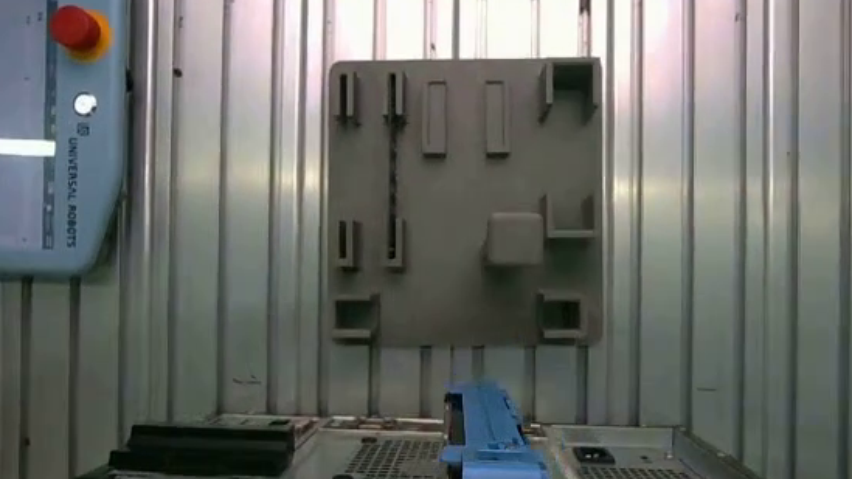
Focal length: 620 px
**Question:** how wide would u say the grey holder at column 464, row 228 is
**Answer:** 204 millimeters.

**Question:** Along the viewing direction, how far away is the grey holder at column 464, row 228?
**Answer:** 466 millimeters.

